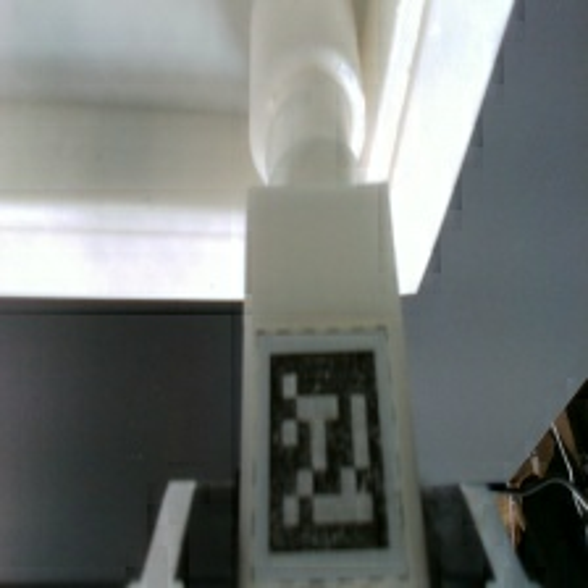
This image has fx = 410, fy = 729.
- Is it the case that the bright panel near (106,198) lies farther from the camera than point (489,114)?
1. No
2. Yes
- 1. No
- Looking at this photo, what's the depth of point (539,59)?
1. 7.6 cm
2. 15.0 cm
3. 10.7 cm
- 2. 15.0 cm
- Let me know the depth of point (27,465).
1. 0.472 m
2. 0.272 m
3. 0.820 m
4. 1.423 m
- 2. 0.272 m
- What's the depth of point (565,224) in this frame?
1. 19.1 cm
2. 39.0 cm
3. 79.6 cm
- 1. 19.1 cm
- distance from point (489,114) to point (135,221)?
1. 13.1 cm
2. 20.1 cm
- 1. 13.1 cm
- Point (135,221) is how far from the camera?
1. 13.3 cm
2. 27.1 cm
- 1. 13.3 cm
